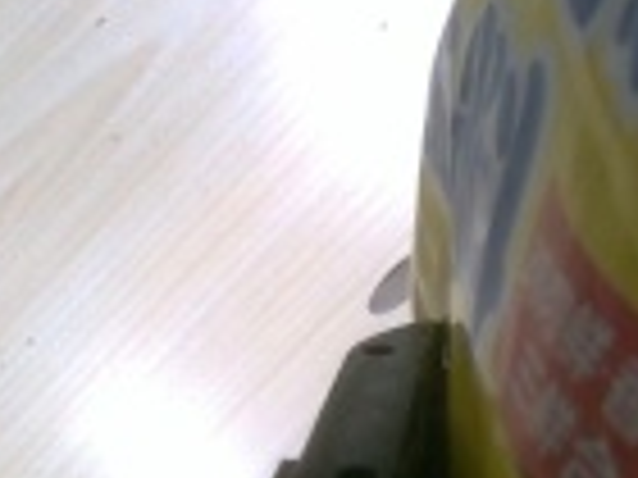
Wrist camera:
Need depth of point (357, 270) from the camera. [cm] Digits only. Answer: 41
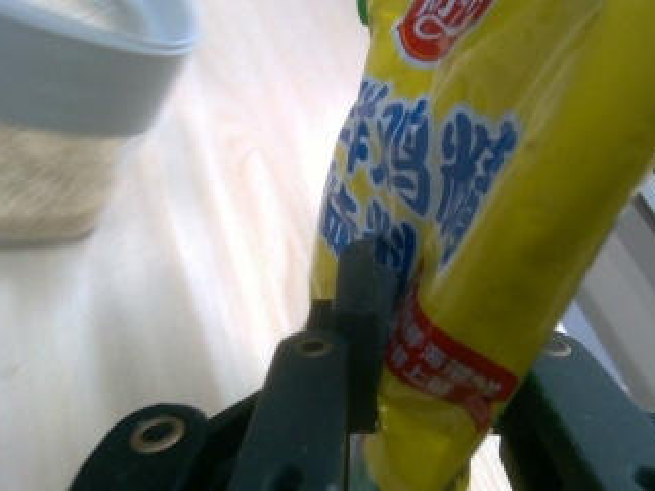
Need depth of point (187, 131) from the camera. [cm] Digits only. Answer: 27
